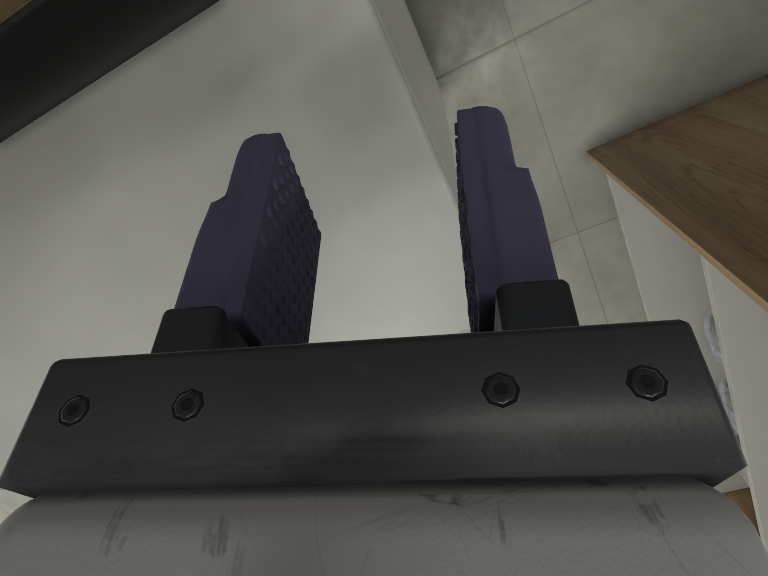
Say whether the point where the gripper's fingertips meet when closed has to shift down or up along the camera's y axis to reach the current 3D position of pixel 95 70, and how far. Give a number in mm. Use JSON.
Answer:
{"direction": "up", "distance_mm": 79}

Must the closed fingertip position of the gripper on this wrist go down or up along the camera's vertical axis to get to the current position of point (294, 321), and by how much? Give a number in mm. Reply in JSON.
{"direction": "down", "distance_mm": 36}

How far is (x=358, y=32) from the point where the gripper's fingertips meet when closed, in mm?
149

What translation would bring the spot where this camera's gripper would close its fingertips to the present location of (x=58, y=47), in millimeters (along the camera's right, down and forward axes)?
(-120, -62, 53)

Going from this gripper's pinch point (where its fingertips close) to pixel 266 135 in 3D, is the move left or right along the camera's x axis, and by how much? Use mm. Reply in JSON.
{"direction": "left", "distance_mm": 27}

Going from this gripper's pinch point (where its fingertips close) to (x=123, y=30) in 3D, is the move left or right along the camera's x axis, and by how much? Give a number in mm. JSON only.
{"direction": "left", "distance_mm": 108}

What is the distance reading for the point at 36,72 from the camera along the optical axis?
0.196 m

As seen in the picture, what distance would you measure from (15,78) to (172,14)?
70mm

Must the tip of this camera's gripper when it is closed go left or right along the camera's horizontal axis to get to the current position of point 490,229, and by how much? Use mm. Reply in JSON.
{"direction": "right", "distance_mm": 20}

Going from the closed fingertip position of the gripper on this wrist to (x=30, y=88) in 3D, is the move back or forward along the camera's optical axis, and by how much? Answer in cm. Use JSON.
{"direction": "forward", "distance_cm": 8.4}

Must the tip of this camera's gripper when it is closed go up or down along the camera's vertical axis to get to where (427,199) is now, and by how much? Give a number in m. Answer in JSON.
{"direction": "up", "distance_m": 0.022}

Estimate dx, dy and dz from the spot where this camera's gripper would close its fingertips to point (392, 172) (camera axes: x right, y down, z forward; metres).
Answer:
(0.006, -0.036, 0.144)

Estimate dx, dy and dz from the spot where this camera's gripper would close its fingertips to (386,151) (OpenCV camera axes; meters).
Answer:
(0.003, -0.047, 0.139)

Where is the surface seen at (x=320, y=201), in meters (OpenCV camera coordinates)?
(-0.037, -0.051, 0.284)

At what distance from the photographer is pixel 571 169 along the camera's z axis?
1.193 meters

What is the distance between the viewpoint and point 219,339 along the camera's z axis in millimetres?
83

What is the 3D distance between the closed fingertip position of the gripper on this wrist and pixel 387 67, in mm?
145

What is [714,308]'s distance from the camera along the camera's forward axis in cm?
77.7

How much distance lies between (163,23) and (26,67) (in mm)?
65

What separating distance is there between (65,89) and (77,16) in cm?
10.1
